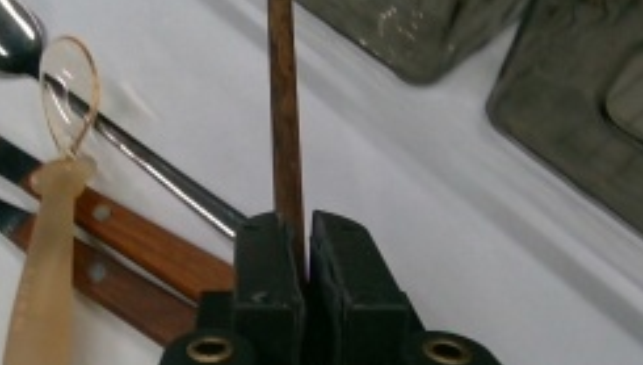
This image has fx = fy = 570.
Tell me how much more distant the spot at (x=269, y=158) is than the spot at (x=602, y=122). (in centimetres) 2.8 centimeters
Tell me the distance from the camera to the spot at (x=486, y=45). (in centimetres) 24.5 centimeters
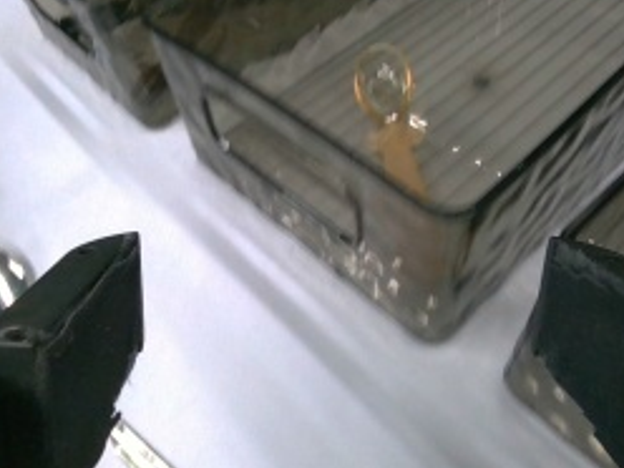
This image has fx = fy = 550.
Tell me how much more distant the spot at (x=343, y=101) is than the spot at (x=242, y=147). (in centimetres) 7.0 centimeters
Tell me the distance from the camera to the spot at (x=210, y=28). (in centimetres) 25.8 centimeters
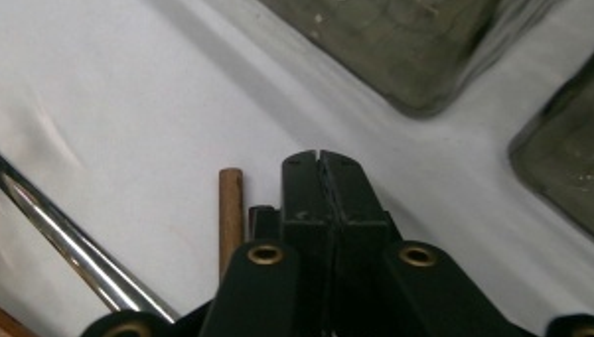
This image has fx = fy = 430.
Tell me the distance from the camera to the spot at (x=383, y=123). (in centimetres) 13.3 centimeters
